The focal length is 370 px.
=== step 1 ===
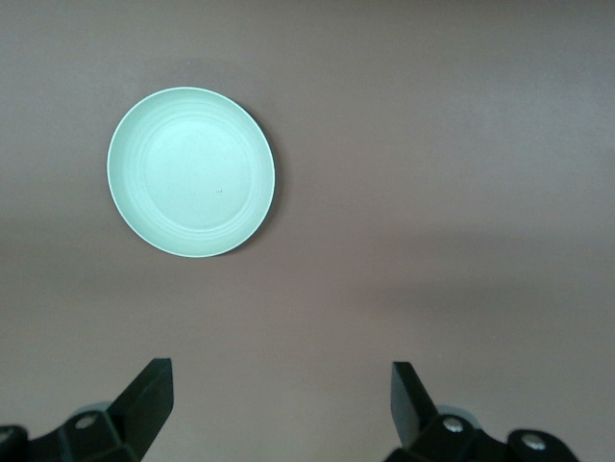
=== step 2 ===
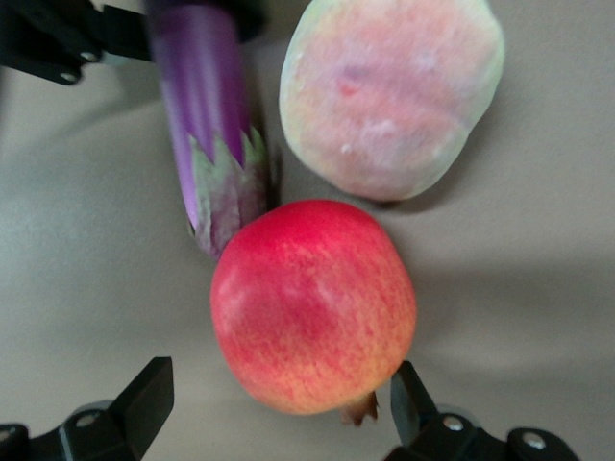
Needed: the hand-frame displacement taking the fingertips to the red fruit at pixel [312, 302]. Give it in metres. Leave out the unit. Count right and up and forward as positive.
+0.011, +0.043, -0.044
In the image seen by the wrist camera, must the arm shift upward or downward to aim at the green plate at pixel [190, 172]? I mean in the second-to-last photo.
up
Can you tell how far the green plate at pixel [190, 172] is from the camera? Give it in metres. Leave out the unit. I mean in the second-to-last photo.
0.515
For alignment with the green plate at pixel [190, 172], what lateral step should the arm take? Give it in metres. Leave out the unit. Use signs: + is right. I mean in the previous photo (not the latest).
-0.151
